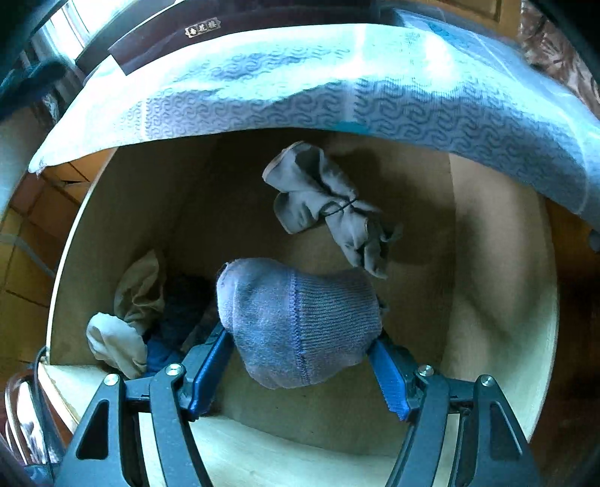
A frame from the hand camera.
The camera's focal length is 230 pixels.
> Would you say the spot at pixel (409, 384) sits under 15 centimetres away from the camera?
Yes.
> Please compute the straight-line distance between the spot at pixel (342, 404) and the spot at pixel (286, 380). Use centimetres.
~10.9 centimetres.
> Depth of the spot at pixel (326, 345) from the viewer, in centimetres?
~9.1 centimetres.
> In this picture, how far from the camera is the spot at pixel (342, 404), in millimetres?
~168 millimetres.
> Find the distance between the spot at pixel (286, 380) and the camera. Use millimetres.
~96 millimetres.
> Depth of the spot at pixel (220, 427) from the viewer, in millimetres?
~163 millimetres.
